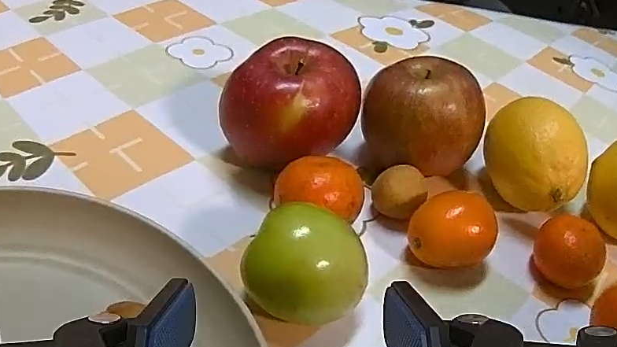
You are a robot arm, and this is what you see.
To put the plate at (64, 256) at the image centre by turning the camera, should the camera turn left or right?
a. left b. right
Answer:
a.
Would a line sliding down from the top of the photo reach the green apple at (304, 267) before the red apple at (291, 103)?
a. yes b. no
Answer:
b.
